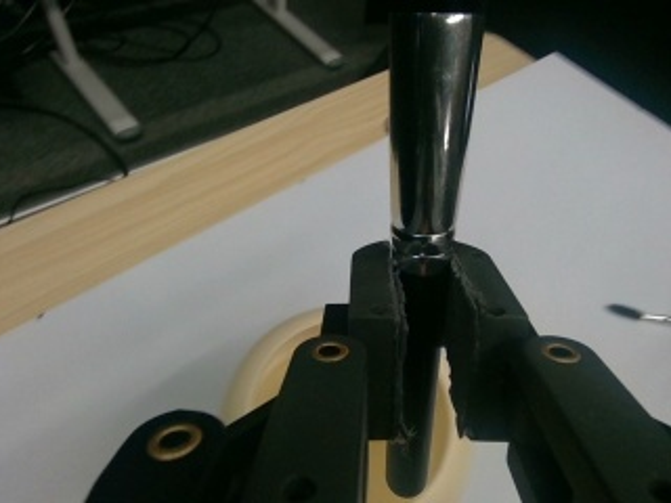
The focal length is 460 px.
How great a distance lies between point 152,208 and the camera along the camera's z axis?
0.37 meters

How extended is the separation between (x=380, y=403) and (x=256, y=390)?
111 mm

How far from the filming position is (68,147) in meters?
1.24

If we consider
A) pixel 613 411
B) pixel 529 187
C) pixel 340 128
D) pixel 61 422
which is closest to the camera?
pixel 613 411

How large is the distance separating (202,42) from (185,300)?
1.47m

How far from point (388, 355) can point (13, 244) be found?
1.164 ft

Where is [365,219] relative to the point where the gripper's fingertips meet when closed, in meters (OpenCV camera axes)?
(0.005, -0.033, 0.248)

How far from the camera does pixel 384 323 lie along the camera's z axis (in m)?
0.08

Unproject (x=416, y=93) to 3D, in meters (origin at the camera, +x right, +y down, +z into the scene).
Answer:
(0.014, -0.027, 0.076)

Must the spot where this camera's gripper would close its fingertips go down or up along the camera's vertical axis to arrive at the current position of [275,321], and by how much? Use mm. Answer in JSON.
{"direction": "down", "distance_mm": 39}

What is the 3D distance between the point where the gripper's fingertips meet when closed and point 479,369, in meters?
0.04

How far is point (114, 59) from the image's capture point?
144.3 cm

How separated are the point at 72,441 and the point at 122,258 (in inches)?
5.20

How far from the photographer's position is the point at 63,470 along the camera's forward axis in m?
0.24

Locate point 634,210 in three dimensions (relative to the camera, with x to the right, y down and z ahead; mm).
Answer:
(278, -38, 398)

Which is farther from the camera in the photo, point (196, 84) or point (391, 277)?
point (196, 84)

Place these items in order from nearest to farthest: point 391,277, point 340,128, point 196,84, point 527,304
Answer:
point 391,277 → point 527,304 → point 340,128 → point 196,84

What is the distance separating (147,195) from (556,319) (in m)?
0.33

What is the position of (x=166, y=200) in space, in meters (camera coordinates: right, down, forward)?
(-0.134, -0.041, 0.377)

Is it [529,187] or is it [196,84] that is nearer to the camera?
[529,187]

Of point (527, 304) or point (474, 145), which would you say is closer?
point (527, 304)

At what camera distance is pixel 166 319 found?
0.30 meters

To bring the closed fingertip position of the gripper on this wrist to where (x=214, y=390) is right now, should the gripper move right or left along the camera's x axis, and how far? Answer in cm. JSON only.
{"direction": "left", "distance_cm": 9.0}

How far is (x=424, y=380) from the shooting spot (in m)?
0.10

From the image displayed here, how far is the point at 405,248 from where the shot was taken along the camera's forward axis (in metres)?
0.09

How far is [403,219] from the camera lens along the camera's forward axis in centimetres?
9.0

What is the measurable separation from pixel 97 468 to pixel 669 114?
0.71m
